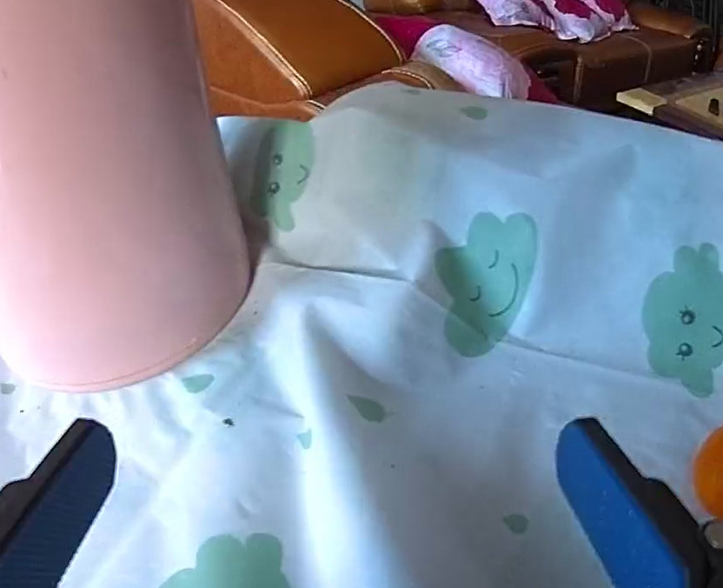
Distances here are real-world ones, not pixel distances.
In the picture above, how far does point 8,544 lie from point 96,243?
13.4 cm

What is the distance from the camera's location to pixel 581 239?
21.3cm

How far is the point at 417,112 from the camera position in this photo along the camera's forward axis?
0.246 m

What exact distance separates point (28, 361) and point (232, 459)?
0.104 meters

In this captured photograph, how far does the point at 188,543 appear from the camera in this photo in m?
0.143

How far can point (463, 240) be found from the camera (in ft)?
0.757

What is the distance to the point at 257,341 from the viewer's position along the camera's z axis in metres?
0.218

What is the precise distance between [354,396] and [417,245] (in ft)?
0.260

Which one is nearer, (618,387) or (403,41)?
(618,387)

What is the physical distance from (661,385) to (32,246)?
0.818ft

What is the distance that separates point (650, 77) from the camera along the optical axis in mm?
2292

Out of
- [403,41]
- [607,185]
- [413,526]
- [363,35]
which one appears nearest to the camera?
[413,526]

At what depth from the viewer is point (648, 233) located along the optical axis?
0.685 ft

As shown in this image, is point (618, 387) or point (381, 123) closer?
point (618, 387)

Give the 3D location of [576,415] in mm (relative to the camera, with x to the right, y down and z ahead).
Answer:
(81, 46, 185)

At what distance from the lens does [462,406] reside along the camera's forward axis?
0.617ft

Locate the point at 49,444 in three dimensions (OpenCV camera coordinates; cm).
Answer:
(-12.1, 6.0, 17.6)
